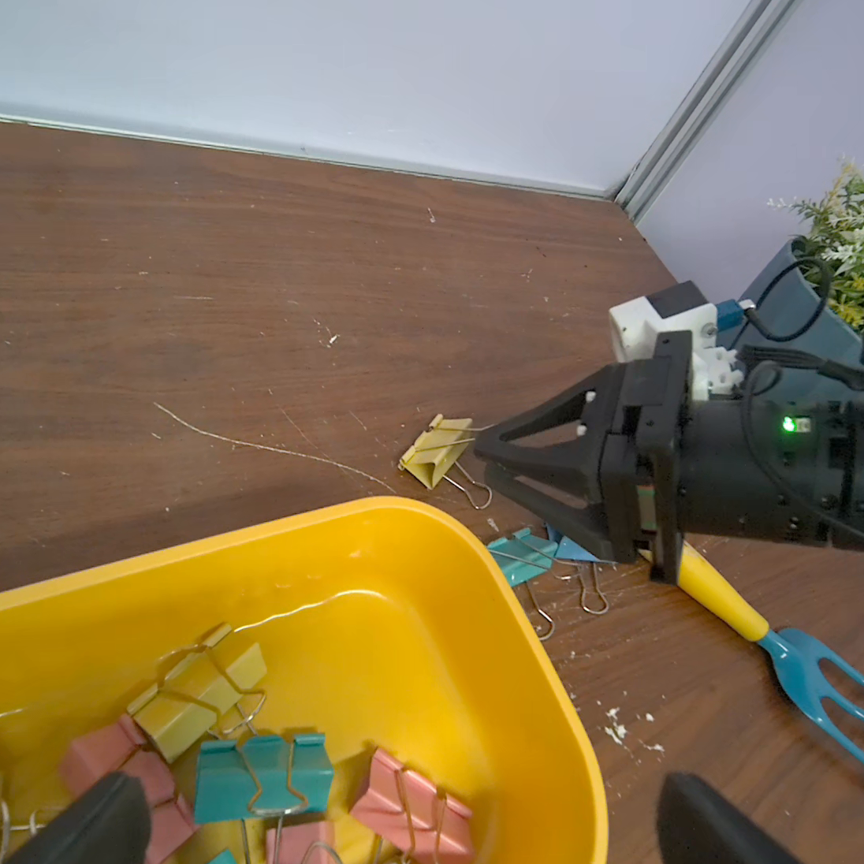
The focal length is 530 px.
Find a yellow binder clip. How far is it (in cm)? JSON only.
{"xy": [427, 459], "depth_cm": 33.0}
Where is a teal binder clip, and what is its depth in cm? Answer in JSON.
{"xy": [264, 775], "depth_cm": 20.5}
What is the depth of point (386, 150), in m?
0.508
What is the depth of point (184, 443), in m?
0.289
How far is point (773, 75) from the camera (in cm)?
52.8
